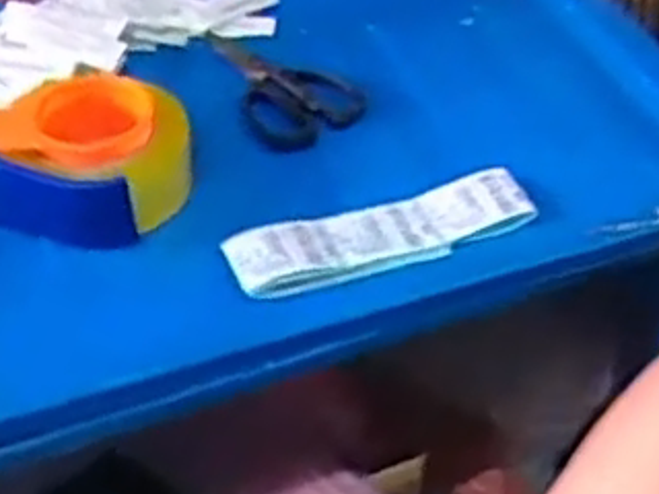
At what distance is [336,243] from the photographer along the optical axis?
0.799 metres

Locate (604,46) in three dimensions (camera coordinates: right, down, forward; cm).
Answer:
(24.9, -18.2, 105.4)

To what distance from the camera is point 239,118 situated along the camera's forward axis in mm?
903

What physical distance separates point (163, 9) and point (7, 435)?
0.465 metres

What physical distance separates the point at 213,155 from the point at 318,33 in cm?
19.8

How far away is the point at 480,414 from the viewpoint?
1.079 m

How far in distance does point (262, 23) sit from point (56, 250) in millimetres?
318

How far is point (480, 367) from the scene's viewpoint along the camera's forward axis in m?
1.043

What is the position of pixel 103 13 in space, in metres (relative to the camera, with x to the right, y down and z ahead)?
(-0.182, -0.190, 0.977)

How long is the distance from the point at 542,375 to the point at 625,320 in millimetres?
92

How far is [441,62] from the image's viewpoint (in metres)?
1.029

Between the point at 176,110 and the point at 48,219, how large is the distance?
0.420 ft

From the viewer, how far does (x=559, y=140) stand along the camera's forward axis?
1.034 meters

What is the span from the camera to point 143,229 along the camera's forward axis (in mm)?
836

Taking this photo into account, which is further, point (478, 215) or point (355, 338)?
point (478, 215)

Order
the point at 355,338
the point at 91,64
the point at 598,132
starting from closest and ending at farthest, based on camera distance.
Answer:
1. the point at 355,338
2. the point at 91,64
3. the point at 598,132

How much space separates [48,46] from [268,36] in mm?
180

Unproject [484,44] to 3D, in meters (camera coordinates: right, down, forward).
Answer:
(0.139, -0.181, 1.046)

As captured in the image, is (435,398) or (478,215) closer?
(478,215)

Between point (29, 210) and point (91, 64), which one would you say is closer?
point (29, 210)

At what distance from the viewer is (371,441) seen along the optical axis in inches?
42.49

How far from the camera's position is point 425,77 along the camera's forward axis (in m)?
1.019

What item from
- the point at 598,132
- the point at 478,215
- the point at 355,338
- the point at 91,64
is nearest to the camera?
the point at 355,338
